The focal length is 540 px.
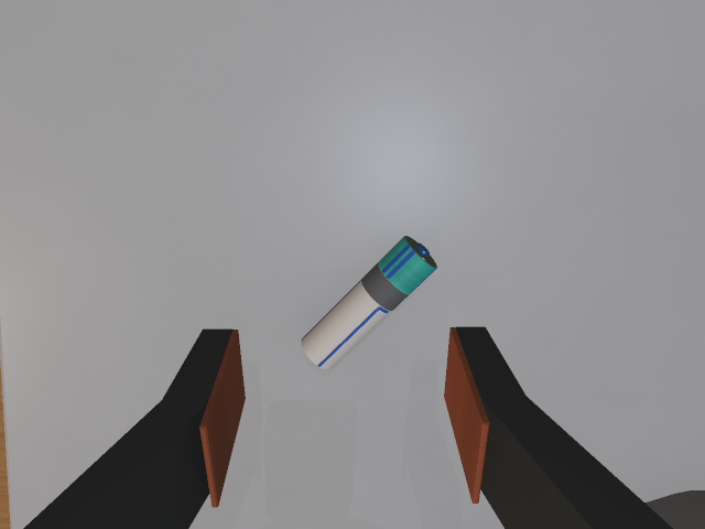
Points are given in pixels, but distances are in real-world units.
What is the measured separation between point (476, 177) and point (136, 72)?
10.3 cm

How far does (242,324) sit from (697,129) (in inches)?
6.12

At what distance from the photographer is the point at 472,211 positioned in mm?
170

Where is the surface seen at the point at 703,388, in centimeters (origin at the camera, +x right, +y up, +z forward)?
(13.2, -4.7, 20.2)

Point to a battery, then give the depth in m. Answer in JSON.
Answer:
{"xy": [368, 303], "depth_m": 0.166}

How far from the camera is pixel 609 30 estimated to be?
0.490ft

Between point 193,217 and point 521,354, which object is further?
point 521,354

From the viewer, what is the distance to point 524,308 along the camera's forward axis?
185 mm

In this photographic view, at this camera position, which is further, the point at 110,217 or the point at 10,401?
the point at 10,401

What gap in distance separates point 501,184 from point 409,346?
2.53 inches

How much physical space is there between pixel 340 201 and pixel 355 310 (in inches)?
1.35

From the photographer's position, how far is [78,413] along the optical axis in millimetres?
197

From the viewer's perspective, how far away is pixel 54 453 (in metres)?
0.20

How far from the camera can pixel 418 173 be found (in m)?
0.16

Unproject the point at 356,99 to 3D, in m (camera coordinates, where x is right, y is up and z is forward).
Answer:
(0.001, 0.047, 0.154)

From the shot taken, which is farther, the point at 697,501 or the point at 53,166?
the point at 697,501

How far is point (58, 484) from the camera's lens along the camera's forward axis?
0.691 ft

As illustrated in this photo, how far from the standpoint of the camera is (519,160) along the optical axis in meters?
0.16
